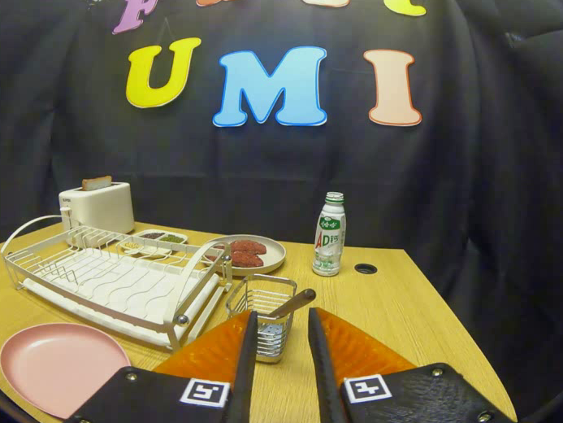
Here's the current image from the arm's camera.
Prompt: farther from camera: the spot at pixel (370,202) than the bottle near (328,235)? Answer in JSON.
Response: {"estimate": true}

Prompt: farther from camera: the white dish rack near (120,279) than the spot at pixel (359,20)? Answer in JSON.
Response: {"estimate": false}

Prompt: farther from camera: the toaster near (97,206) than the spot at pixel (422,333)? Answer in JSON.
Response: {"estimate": true}

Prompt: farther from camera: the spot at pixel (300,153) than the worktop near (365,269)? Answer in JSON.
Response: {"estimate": true}

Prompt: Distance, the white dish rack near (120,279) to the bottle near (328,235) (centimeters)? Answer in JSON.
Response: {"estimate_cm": 43.5}

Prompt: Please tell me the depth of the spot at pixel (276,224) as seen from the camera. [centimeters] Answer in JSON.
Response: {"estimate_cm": 80.0}

